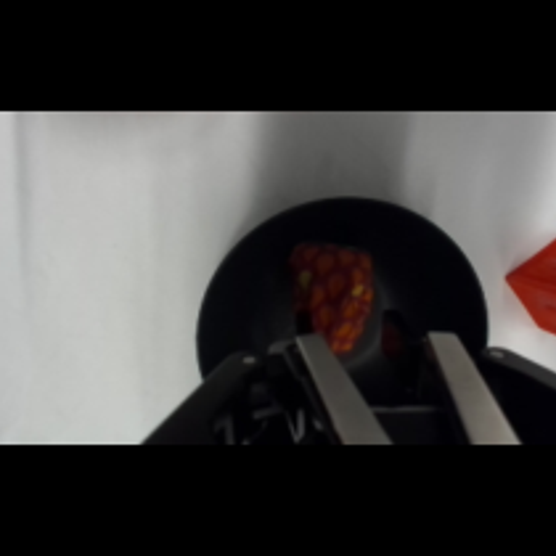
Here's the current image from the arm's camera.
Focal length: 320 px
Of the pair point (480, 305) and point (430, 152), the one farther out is point (430, 152).
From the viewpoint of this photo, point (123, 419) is 0.26 m away.
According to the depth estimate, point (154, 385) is 0.26 m from the camera.
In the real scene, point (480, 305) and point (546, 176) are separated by 0.13 m, point to point.
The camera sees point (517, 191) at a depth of 0.24 m.
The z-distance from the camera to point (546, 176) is 0.23 m.
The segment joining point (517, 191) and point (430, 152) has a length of 0.08 m.
